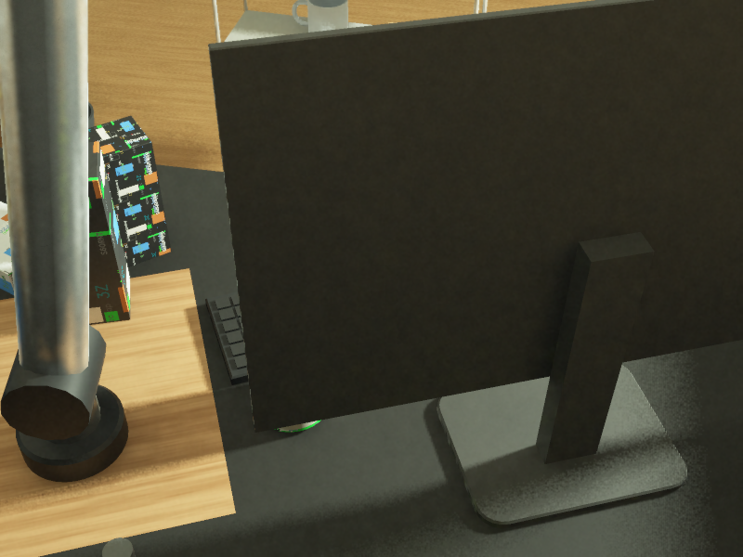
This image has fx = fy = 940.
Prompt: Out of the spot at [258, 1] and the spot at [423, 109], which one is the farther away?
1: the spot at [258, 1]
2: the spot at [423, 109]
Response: 1: the spot at [258, 1]

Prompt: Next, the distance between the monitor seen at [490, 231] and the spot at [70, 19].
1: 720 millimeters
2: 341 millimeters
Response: 2: 341 millimeters

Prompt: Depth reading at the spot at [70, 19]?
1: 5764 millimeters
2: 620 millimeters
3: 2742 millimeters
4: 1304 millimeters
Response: 2: 620 millimeters

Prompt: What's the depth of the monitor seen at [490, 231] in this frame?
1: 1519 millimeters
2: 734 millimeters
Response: 2: 734 millimeters

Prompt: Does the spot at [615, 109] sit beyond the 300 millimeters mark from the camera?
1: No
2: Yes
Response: 2: Yes

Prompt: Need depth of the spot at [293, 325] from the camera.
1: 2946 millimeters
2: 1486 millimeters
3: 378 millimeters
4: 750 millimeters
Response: 4: 750 millimeters

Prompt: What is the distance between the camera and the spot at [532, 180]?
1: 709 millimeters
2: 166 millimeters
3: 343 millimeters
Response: 1: 709 millimeters

